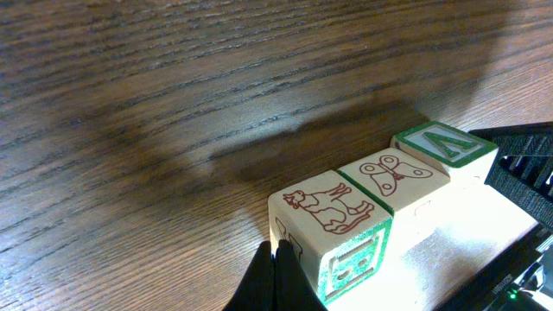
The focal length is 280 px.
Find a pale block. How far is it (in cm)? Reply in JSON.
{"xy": [331, 220], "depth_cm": 8.7}
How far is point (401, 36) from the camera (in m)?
0.10
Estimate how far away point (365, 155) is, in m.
0.12
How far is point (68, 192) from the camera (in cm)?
6.5
